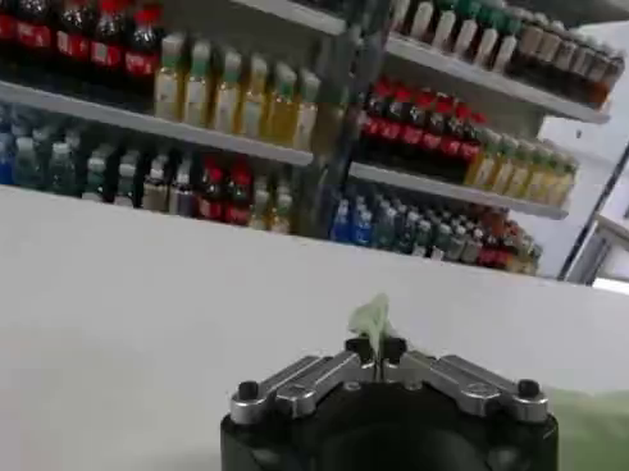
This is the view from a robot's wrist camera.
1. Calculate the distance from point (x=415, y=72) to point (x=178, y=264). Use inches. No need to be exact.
About 51 inches
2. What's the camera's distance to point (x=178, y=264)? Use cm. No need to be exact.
About 42 centimeters
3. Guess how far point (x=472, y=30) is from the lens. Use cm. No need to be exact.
About 121 centimeters
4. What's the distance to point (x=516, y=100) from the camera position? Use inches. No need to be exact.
About 64 inches
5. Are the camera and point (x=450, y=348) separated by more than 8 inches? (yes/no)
Yes
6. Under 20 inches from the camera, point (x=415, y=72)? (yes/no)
No
